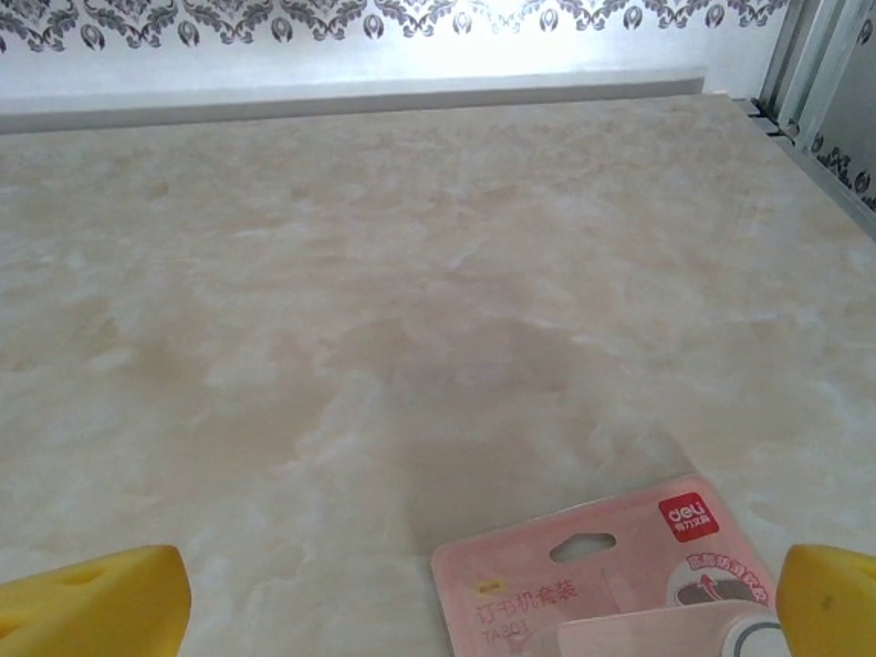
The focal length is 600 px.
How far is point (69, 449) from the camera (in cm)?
21.2
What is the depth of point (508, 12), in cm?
40.7
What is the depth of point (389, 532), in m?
0.192
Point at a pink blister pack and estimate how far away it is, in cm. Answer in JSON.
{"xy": [661, 546], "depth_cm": 18.7}
